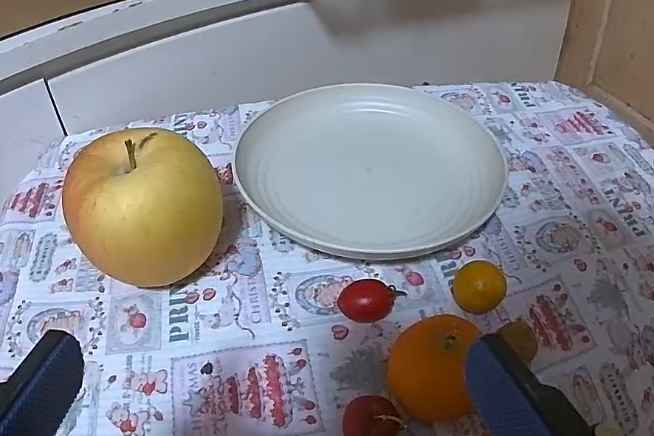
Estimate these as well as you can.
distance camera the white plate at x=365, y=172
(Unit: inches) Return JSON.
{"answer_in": 12.8}
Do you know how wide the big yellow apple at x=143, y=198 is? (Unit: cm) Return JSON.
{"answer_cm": 8.8}
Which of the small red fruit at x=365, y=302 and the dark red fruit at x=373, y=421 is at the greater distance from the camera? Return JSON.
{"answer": "small red fruit"}
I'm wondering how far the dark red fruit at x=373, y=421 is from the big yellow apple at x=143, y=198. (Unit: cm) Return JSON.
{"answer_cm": 15.2}
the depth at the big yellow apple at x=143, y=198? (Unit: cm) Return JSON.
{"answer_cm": 21.8}
